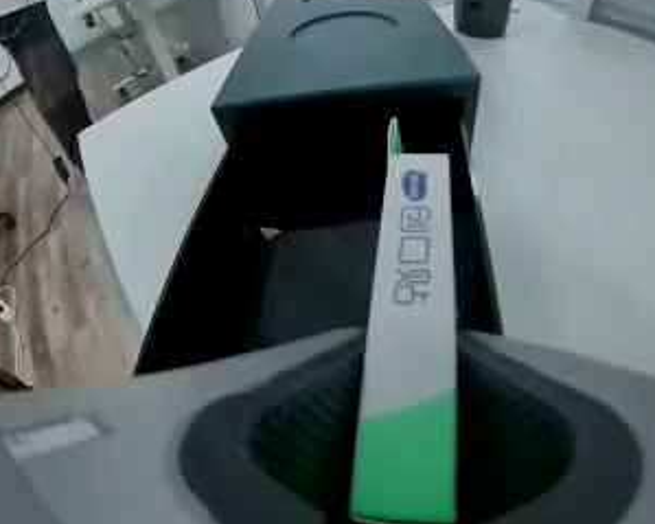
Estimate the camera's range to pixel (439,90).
152 millimeters

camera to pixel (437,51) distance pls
163 millimeters

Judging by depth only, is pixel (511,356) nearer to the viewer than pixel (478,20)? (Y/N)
Y

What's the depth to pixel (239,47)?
1347 millimeters

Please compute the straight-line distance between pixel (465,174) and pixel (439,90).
53 millimeters

